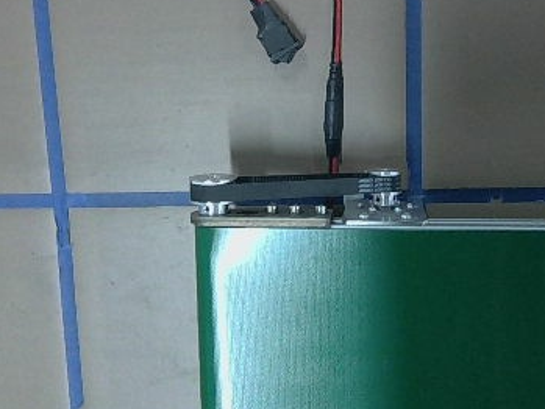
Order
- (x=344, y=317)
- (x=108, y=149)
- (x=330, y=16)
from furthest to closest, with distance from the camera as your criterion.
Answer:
(x=108, y=149)
(x=330, y=16)
(x=344, y=317)

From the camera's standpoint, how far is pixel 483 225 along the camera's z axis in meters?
0.398

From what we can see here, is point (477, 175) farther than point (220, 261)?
Yes

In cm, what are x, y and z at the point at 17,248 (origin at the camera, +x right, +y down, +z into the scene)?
(-17.2, 3.0, 51.5)

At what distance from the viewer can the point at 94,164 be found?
496 mm

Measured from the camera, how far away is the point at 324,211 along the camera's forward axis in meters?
0.417

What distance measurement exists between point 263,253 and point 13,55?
0.714ft

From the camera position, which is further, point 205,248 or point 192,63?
point 192,63

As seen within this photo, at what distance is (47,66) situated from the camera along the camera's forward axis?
0.487 m

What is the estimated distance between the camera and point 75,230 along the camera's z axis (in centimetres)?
50.7

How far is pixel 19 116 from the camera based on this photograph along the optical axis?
0.496 meters

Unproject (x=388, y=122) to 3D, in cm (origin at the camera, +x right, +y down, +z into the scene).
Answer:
(7.5, -5.3, 46.3)

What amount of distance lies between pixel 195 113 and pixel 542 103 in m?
0.225

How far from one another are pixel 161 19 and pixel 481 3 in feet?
0.669

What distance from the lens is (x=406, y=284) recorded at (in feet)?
1.341

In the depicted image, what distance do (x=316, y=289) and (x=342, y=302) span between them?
17mm

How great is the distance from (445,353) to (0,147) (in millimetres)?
319

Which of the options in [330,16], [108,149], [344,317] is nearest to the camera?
[344,317]

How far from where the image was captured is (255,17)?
455 mm

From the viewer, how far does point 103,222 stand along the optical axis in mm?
503

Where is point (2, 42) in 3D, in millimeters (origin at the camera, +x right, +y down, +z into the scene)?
(-174, -105, 488)

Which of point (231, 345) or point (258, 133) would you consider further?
point (258, 133)

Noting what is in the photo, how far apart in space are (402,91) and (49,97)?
0.231m
